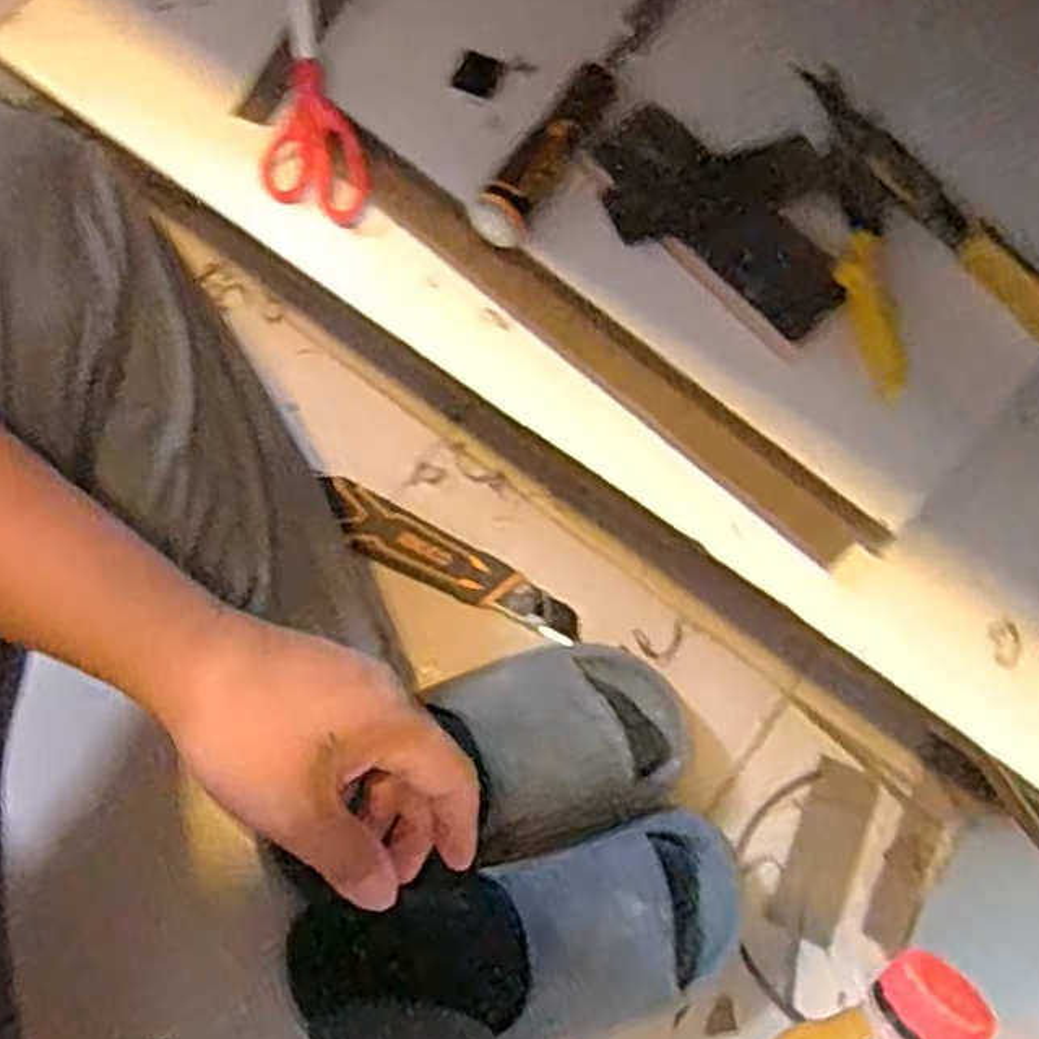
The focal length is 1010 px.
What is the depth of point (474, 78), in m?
0.654
